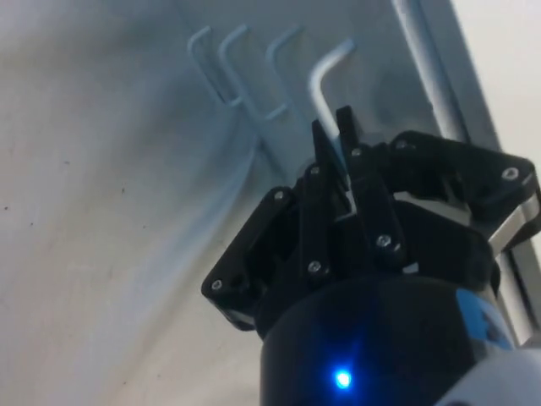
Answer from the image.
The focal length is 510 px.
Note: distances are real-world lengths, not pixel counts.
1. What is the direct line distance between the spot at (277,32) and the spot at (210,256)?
29.6cm
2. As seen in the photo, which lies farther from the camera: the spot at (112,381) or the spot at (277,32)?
The spot at (112,381)
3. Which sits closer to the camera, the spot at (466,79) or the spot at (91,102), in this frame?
The spot at (466,79)
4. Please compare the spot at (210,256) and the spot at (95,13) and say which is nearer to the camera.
The spot at (95,13)
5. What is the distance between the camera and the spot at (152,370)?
56.8cm
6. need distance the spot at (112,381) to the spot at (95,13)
36.6cm
